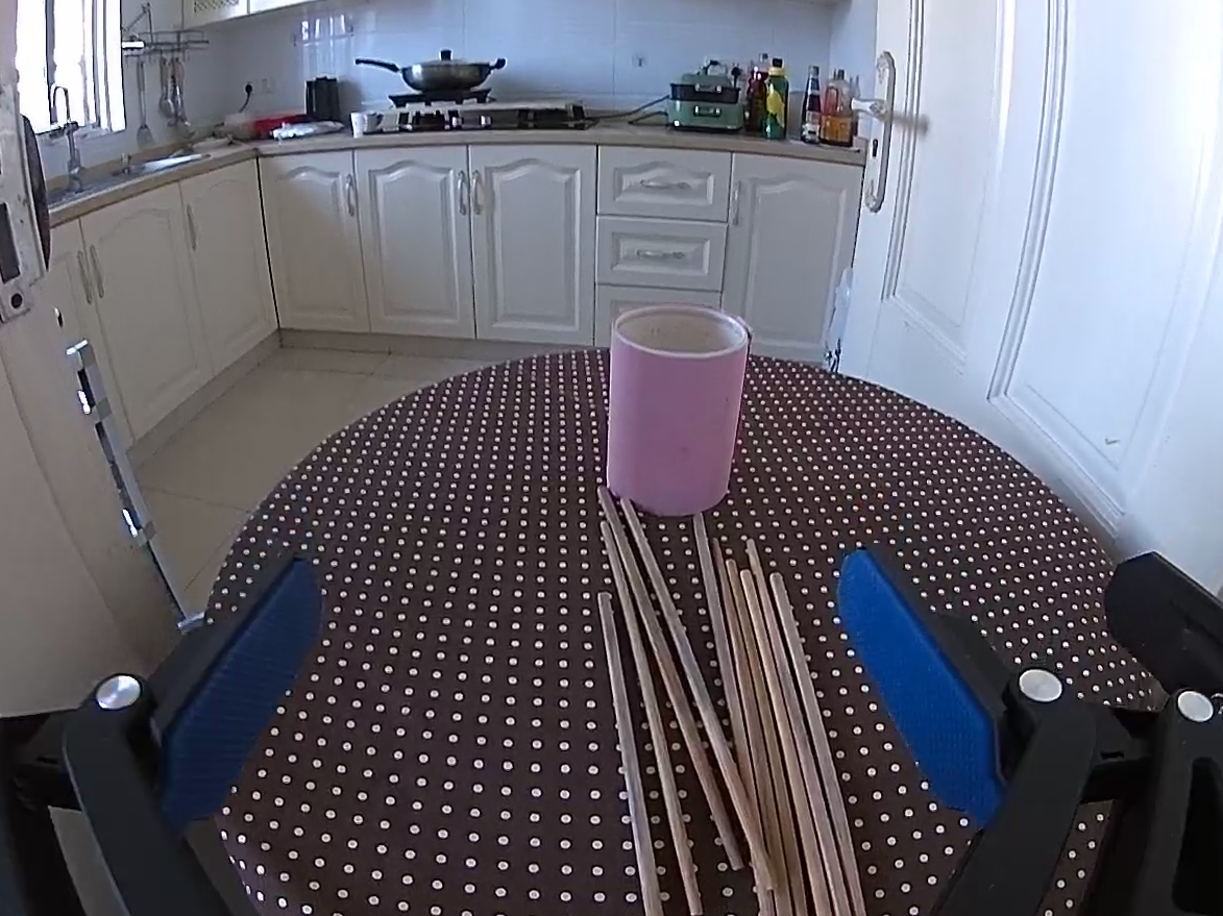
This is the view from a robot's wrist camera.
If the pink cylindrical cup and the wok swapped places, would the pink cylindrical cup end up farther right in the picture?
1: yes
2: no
2
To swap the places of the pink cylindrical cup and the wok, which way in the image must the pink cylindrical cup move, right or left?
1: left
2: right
1
